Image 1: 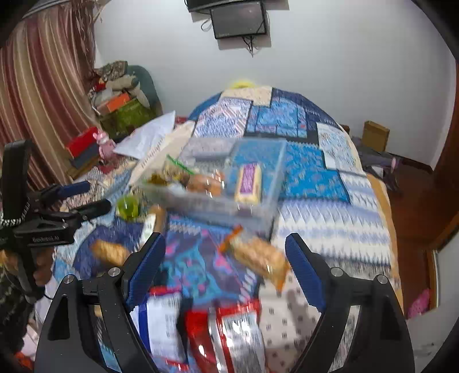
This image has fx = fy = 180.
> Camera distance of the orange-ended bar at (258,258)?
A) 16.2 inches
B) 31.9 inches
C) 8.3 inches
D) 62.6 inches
C) 8.3 inches
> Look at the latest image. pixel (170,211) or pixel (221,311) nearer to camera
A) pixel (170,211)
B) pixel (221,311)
B) pixel (221,311)
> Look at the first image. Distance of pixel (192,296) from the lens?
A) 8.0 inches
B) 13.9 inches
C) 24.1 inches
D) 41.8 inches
A) 8.0 inches
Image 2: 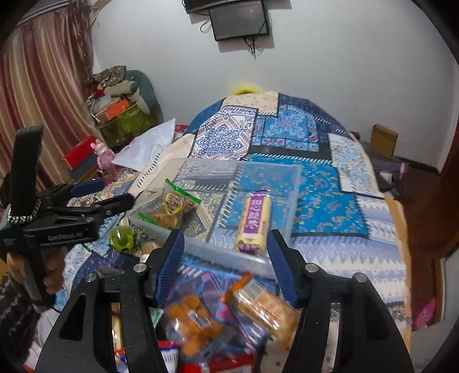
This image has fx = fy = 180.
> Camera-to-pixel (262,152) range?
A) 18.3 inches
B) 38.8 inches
A) 18.3 inches
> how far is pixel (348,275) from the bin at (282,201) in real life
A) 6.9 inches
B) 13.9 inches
A) 6.9 inches
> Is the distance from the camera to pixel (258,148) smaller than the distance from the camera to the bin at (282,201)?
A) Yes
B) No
B) No
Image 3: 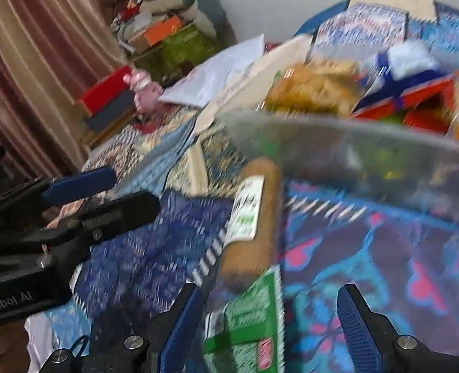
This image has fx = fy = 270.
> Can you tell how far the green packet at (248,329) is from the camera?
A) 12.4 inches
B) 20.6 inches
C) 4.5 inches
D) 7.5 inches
C) 4.5 inches
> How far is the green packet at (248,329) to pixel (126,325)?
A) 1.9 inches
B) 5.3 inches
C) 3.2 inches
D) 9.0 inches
B) 5.3 inches
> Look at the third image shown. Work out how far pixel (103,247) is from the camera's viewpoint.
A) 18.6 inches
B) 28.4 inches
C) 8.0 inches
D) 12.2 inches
D) 12.2 inches
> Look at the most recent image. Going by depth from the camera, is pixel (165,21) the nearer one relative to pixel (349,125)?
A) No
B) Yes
A) No
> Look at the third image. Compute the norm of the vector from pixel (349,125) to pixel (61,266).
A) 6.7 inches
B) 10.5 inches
A) 6.7 inches
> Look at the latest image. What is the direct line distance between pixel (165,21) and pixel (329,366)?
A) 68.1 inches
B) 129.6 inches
A) 68.1 inches
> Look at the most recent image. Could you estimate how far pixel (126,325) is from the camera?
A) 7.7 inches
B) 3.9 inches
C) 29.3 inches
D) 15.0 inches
A) 7.7 inches
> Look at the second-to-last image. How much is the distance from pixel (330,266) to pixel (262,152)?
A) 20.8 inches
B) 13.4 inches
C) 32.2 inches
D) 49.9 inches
B) 13.4 inches
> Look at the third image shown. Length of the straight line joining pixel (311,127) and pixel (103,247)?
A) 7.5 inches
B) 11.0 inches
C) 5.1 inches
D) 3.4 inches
B) 11.0 inches
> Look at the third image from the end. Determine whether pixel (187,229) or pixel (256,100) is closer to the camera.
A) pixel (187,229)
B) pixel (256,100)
A) pixel (187,229)
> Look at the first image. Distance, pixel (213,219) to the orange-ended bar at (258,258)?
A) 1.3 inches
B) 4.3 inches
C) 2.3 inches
B) 4.3 inches
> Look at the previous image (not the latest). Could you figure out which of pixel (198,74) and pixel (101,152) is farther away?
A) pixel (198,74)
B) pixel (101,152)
A) pixel (198,74)
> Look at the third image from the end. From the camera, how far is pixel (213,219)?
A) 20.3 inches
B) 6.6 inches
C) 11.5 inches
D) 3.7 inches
C) 11.5 inches
